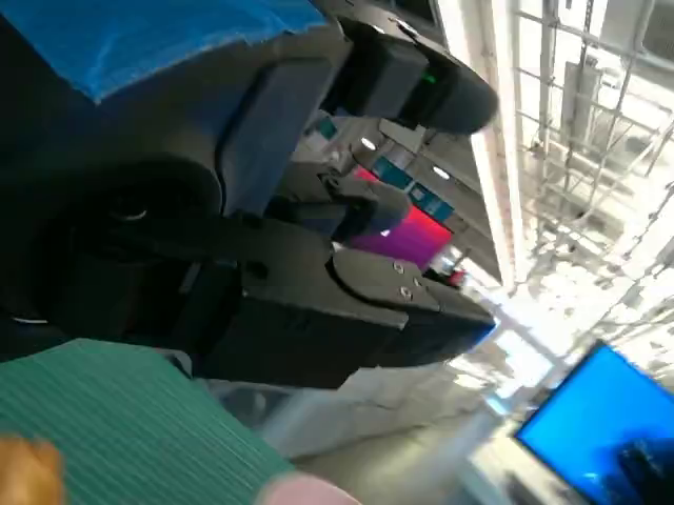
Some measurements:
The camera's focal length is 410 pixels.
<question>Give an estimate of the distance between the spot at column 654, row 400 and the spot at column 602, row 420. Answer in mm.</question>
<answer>about 134 mm</answer>
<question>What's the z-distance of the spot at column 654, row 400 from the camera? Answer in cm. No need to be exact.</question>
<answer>about 100 cm</answer>
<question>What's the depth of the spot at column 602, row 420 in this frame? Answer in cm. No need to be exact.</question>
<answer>about 101 cm</answer>
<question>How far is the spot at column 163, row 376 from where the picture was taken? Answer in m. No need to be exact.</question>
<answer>about 0.45 m</answer>
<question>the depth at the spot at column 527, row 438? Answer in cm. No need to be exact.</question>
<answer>about 102 cm</answer>
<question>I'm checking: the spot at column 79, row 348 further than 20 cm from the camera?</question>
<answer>yes</answer>
